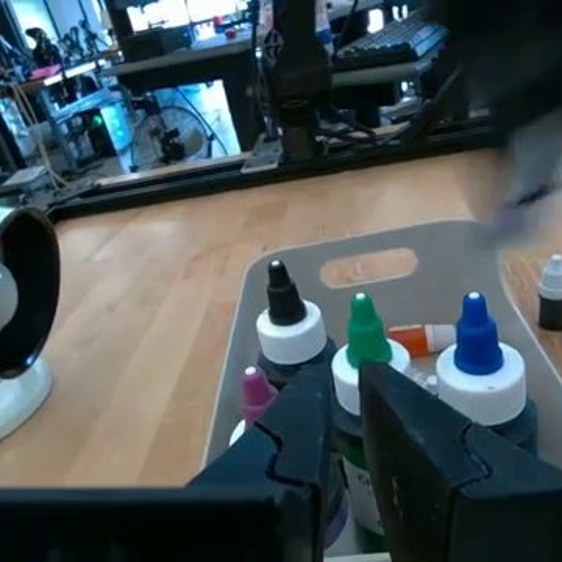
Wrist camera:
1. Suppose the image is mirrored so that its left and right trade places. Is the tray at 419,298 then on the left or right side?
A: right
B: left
B
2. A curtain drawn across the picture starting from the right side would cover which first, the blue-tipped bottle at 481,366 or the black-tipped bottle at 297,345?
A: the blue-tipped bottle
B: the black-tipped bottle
A
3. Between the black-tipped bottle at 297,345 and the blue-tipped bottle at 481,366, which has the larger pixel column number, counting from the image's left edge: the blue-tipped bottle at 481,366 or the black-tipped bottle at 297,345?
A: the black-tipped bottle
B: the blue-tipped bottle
B
